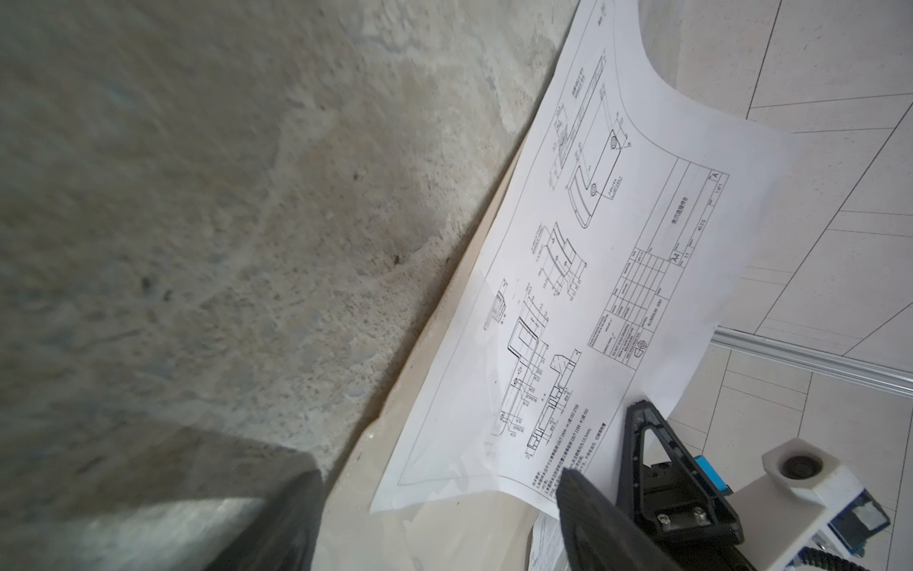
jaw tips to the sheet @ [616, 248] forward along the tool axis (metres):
0.150
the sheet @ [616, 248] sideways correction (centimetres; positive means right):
+12.3
